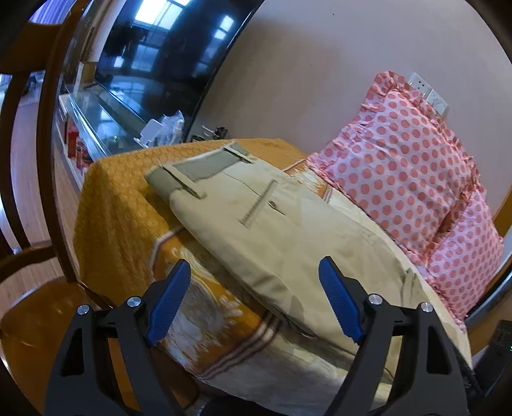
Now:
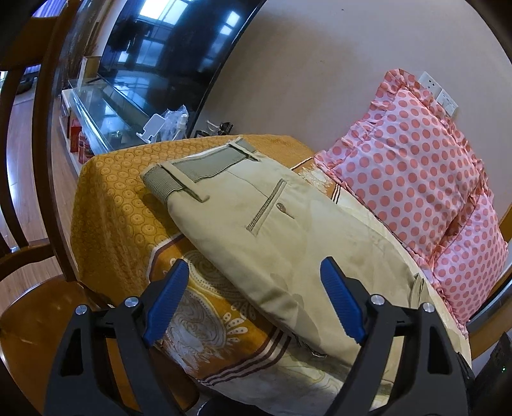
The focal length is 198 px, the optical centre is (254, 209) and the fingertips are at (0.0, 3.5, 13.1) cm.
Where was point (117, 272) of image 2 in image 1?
[120, 269]
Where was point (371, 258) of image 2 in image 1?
[360, 251]
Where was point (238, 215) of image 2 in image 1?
[232, 210]
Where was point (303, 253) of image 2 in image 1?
[293, 244]
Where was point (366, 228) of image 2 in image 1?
[357, 224]
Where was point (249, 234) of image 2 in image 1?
[243, 226]
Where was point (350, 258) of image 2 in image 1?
[339, 251]
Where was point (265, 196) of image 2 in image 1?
[257, 195]
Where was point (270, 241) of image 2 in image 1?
[262, 232]
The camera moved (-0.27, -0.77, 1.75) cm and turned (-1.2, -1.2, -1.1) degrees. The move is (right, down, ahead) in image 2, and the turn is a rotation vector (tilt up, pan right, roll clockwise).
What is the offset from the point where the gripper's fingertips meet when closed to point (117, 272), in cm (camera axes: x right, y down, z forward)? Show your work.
Same point in image 1: (120, 269)
Lens distortion: too large to triangulate
Estimated depth ≈ 19.3 cm
Right of the camera ≈ -17.1 cm
Down from the camera ≈ 7.8 cm
Offset = (right, down, depth) - fingertips = (-17.1, 7.8, 19.3) - (0.0, 3.5, 13.1) = (-17.1, 4.3, 6.2) cm
Would the fingertips close on that exact spot? no
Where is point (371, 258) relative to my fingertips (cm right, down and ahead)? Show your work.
Same point in image 1: (360, 251)
Lens distortion: too large to triangulate
Estimated depth ≈ 23.5 cm
Right of the camera ≈ 16.2 cm
Down from the camera ≈ 6.8 cm
Offset = (right, down, depth) - fingertips = (16.2, 6.8, 23.5) - (0.0, 3.5, 13.1) = (16.2, 3.3, 10.4) cm
Would the fingertips close on that exact spot? no
